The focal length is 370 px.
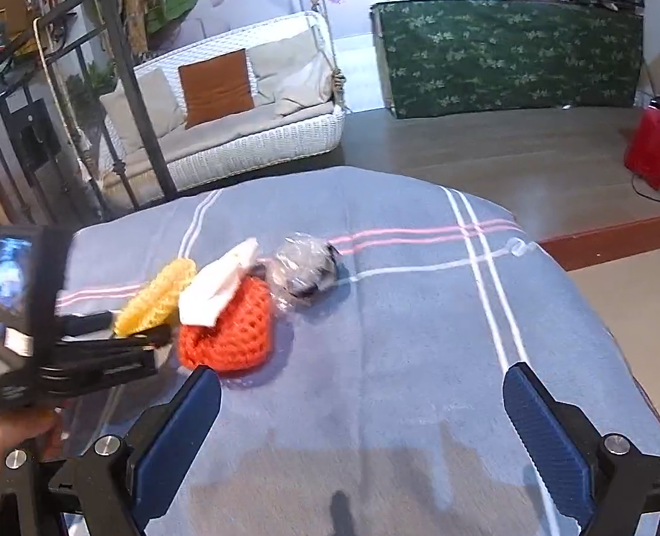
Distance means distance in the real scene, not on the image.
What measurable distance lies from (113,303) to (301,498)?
1.001ft

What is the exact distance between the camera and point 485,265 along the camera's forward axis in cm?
27.7

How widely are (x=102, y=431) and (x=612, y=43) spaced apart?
287.9 centimetres

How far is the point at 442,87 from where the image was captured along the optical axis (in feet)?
6.291

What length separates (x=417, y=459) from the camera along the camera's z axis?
0.569 feet

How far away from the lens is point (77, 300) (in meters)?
0.387

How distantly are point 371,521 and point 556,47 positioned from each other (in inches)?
98.53

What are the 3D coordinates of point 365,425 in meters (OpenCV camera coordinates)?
(0.019, 0.090, 0.199)

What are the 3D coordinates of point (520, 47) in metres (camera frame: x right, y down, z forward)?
(1.089, -1.318, 1.708)

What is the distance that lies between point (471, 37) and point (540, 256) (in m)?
2.045

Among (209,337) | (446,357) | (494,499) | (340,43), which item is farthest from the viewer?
(340,43)

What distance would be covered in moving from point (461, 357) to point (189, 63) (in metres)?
1.895

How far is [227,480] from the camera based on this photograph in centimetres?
18.6

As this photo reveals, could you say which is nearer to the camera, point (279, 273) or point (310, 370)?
point (310, 370)

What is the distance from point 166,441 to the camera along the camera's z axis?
7.7 centimetres

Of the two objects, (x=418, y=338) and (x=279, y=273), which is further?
(x=279, y=273)

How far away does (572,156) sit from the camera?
137.2 cm

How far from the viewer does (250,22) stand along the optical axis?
6.636 feet

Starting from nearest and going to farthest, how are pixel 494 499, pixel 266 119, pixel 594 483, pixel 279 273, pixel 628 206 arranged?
pixel 594 483
pixel 494 499
pixel 279 273
pixel 628 206
pixel 266 119

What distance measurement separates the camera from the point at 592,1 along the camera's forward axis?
4.899 ft

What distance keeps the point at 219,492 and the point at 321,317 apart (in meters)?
0.148

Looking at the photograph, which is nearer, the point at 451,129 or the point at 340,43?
the point at 451,129

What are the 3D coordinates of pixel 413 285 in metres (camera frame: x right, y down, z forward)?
(0.064, 0.013, 0.281)
